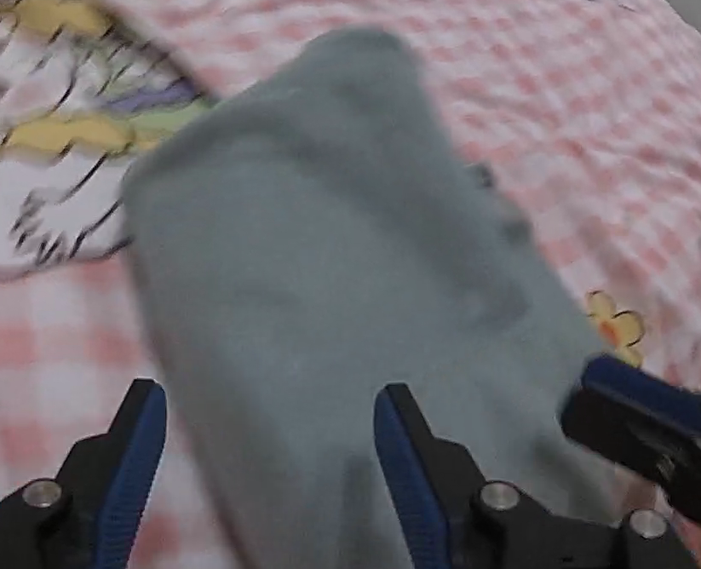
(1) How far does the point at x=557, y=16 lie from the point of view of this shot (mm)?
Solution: 432 millimetres
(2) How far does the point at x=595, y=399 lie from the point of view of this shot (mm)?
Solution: 152 millimetres
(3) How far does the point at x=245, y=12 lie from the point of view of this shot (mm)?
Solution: 311 millimetres
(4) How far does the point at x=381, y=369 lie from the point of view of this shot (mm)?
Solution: 168 millimetres
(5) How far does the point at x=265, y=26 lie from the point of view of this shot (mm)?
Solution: 308 millimetres
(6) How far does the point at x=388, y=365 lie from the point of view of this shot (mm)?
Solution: 169 millimetres
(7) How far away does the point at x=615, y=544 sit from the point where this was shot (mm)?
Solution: 77 millimetres
